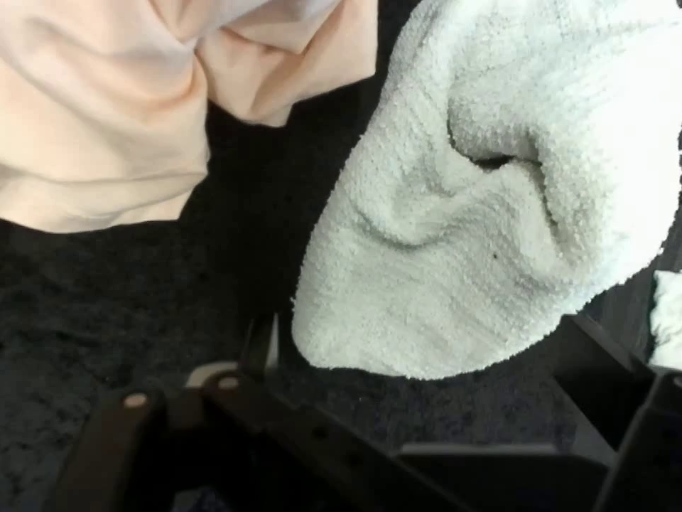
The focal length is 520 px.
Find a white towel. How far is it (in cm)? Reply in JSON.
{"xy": [481, 235], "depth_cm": 21.8}
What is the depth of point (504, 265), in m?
0.213
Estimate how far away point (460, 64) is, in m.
0.225
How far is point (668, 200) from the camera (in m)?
0.210
